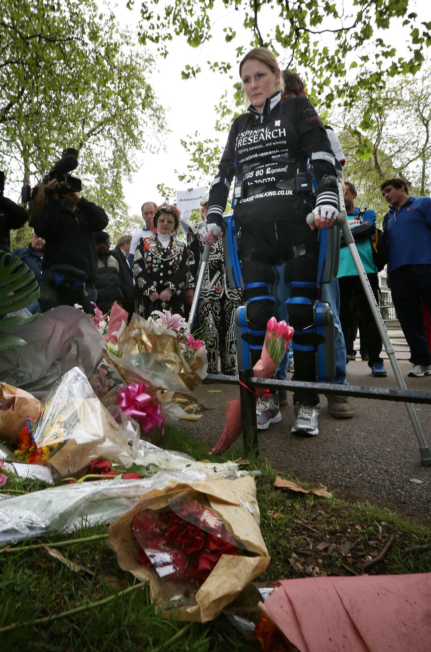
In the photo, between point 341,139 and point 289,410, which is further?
point 341,139

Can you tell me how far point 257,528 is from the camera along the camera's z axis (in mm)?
1122

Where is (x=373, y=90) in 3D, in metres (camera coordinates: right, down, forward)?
(2.09, -3.09, 5.70)

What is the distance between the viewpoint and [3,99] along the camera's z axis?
11273 mm

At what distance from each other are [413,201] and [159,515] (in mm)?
5309

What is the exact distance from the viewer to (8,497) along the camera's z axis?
132 centimetres

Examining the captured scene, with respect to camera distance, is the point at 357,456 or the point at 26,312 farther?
the point at 26,312

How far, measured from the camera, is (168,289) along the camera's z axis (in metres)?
4.70

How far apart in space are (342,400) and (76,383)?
1.91m

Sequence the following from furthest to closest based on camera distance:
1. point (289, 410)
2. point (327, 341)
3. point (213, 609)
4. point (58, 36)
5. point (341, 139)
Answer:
1. point (341, 139)
2. point (58, 36)
3. point (289, 410)
4. point (327, 341)
5. point (213, 609)

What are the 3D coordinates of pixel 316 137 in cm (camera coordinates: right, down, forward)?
(61, -113, 259)

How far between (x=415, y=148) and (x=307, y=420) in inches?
827

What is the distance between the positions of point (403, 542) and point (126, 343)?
1.46m

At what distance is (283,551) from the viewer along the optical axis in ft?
4.35

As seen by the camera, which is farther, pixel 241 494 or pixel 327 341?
pixel 327 341

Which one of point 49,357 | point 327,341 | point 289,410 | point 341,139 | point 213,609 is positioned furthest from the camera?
point 341,139

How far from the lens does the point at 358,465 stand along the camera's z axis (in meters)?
2.10

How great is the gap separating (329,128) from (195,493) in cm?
283

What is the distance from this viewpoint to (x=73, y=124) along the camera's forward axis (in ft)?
39.4

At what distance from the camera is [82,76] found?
9.80m

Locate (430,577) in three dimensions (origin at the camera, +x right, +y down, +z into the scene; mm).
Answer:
(521, 608, 1049)

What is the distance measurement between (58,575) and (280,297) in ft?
7.91

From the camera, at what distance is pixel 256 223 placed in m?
2.76
